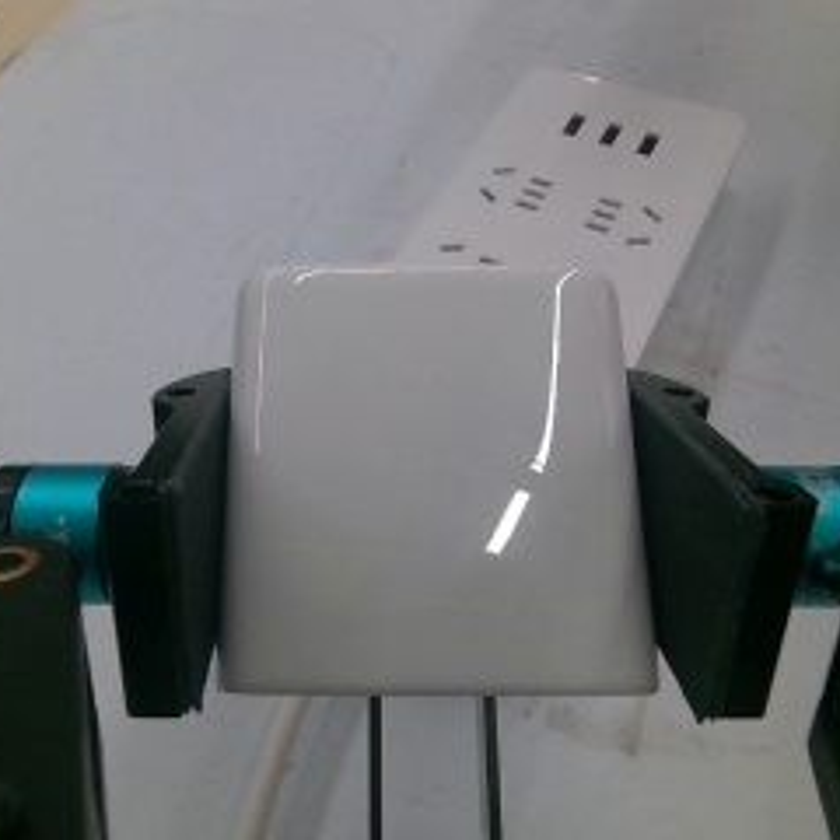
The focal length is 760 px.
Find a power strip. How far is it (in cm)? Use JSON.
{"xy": [593, 194], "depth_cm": 26.3}
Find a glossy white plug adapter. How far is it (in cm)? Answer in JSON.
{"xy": [425, 481], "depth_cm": 9.0}
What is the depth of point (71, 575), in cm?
6.9
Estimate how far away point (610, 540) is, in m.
0.09
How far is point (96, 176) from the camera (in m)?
0.34
